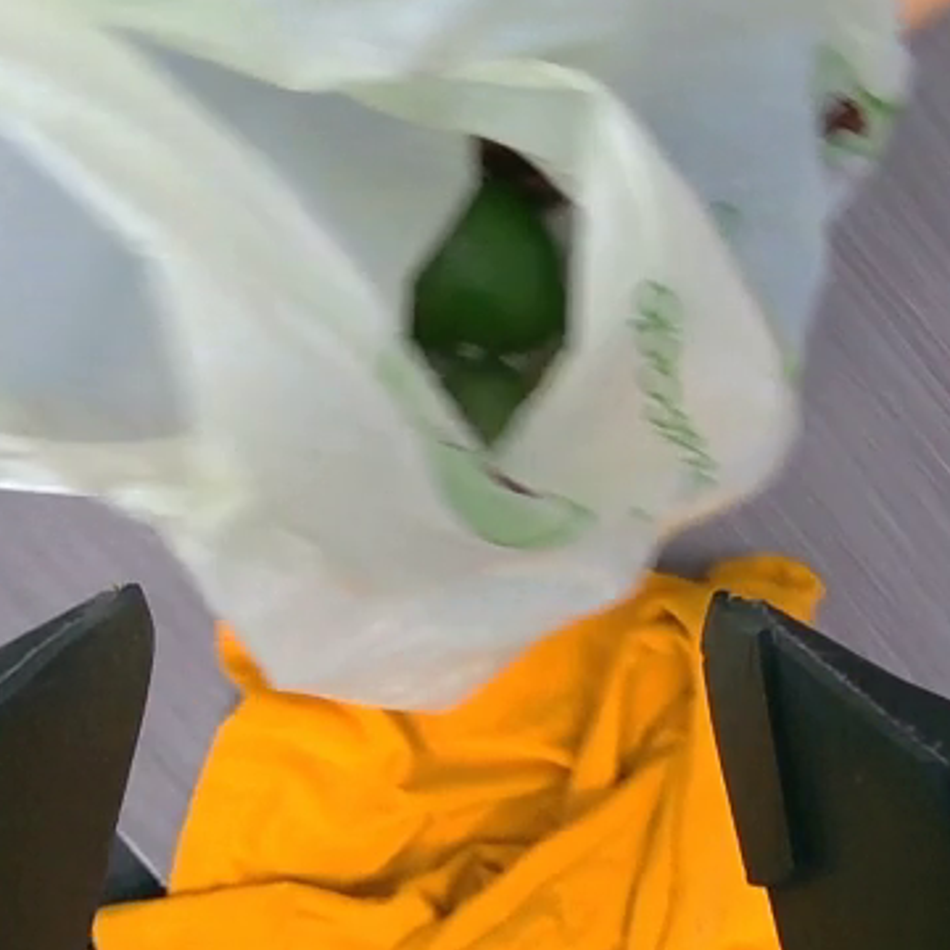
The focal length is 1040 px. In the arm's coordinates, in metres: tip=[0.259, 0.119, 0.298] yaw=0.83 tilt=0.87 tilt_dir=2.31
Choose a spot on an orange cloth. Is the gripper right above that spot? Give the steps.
Orange cloth: pixel (473, 917)
Spot straight below the gripper: (411, 589)
Offset right in the image ≈ 0.041 m
Offset up in the image ≈ -0.148 m
Image right, in the arm's axes = (cos(yaw), sin(yaw)) = (cos(0.83), sin(0.83)) = (0.675, 0.738)
Image up, in the arm's axes = (-sin(yaw), cos(yaw)) = (-0.738, 0.675)
Move = offset right × image right + offset up × image up = 0.041 × (0.675, 0.738) + (-0.148) × (-0.738, 0.675) = (0.137, -0.070) m
Target = tip + move = (0.259, 0.119) + (0.137, -0.070) = (0.396, 0.049) m
Length of the move = √(0.137² + (-0.070)²) = 0.154 m
Lined up (within 0.02 m)? 0.154 ≥ 0.02, so no
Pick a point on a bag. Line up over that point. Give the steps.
Bag: pixel (341, 257)
Spot straight below the gripper: (411, 589)
Offset right in the image ≈ -0.013 m
Offset up in the image ≈ 0.056 m
Image right, in the arm's axes = (cos(yaw), sin(yaw)) = (cos(0.83), sin(0.83)) = (0.675, 0.738)
Image up, in the arm's axes = (-sin(yaw), cos(yaw)) = (-0.738, 0.675)
Move = offset right × image right + offset up × image up = -0.013 × (0.675, 0.738) + 0.056 × (-0.738, 0.675) = (-0.050, 0.028) m
Target = tip + move = (0.259, 0.119) + (-0.050, 0.028) = (0.209, 0.147) m
Length of the move = √((-0.050)² + 0.028²) = 0.057 m
Already lined up (within 0.02 m)? 0.057 ≥ 0.02, so no
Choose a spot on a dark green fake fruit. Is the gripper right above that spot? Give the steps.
Dark green fake fruit: pixel (489, 283)
Spot straight below the gripper: (411, 589)
Offset right in the image ≈ 0.040 m
Offset up in the image ≈ 0.091 m
Image right, in the arm's axes = (cos(yaw), sin(yaw)) = (cos(0.83), sin(0.83)) = (0.675, 0.738)
Image up, in the arm's axes = (-sin(yaw), cos(yaw)) = (-0.738, 0.675)
Move = offset right × image right + offset up × image up = 0.040 × (0.675, 0.738) + 0.091 × (-0.738, 0.675) = (-0.040, 0.091) m
Target = tip + move = (0.259, 0.119) + (-0.040, 0.091) = (0.219, 0.210) m
Length of the move = √((-0.040)² + 0.091²) = 0.099 m
Lined up (within 0.02 m)? 0.099 ≥ 0.02, so no
